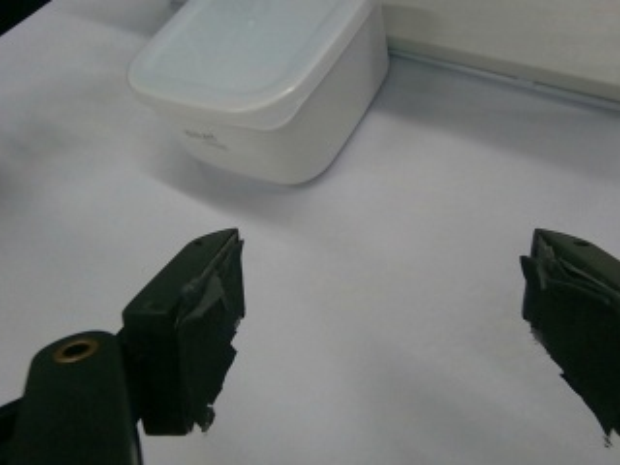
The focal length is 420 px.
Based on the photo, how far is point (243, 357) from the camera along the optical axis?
19.6 cm

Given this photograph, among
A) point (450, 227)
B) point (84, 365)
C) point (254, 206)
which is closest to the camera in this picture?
point (84, 365)

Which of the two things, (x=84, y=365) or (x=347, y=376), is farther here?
(x=347, y=376)

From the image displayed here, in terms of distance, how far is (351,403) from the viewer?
170mm

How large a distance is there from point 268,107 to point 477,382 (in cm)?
14.1

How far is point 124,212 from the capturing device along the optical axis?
0.271 meters

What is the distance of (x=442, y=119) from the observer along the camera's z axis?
232mm

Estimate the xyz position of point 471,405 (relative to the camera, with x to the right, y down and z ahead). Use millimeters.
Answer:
(62, 66, 155)

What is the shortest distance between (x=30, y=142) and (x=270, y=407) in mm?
295

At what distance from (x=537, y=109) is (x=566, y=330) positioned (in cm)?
17.7

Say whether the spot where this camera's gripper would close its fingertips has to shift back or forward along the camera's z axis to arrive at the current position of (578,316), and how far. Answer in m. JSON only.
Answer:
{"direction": "back", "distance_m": 0.037}

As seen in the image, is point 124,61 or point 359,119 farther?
point 124,61

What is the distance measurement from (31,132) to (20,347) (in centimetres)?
19.1

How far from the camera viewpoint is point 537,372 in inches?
6.03

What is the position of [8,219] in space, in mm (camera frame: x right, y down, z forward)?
(-201, -8, 300)

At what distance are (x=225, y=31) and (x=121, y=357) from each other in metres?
0.197

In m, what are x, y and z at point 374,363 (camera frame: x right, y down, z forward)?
(0.028, 0.055, 0.175)

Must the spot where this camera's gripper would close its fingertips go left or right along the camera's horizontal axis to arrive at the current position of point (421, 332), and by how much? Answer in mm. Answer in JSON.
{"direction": "right", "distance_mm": 28}

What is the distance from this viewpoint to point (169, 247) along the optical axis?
245 millimetres

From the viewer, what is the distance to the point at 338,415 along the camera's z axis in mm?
169

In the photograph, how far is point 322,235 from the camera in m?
0.217

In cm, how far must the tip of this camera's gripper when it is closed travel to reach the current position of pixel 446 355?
8.1

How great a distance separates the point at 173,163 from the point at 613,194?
24.9 centimetres

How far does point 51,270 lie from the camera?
0.262m

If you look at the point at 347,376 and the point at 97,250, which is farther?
the point at 97,250

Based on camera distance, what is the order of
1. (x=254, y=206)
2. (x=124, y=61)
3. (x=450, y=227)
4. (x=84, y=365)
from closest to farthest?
1. (x=84, y=365)
2. (x=450, y=227)
3. (x=254, y=206)
4. (x=124, y=61)

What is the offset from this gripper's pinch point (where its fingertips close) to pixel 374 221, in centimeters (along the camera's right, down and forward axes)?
(1.4, -1.2, 10.0)
